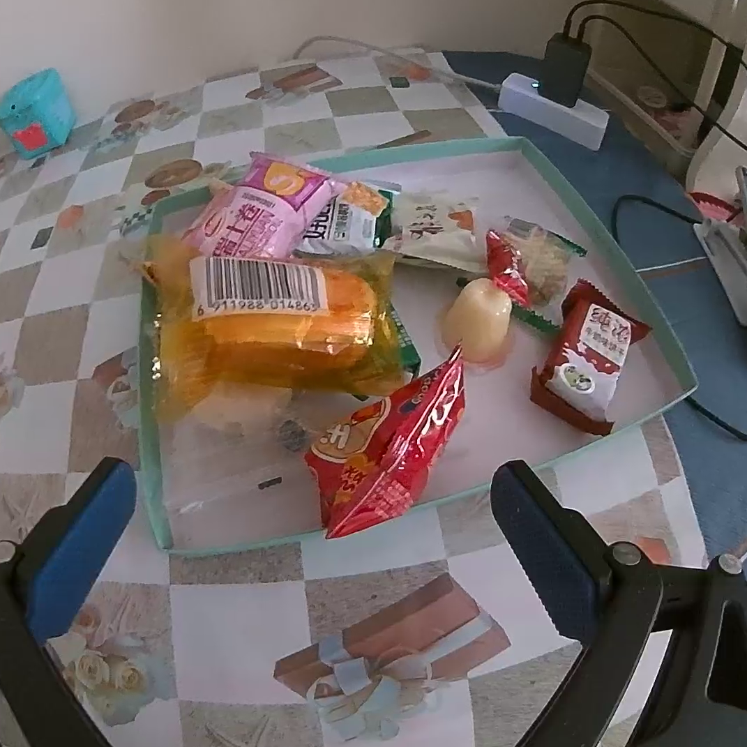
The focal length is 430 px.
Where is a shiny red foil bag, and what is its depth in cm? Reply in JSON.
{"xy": [392, 444], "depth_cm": 13.2}
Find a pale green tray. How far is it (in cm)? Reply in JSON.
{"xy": [636, 291], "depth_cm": 20.9}
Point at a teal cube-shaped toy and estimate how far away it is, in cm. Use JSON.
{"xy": [35, 113], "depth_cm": 36.7}
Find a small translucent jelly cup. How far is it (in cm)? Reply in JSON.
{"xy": [476, 326], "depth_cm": 20.2}
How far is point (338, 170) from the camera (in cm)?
29.0
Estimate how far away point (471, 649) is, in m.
0.14
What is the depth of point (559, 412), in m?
0.19
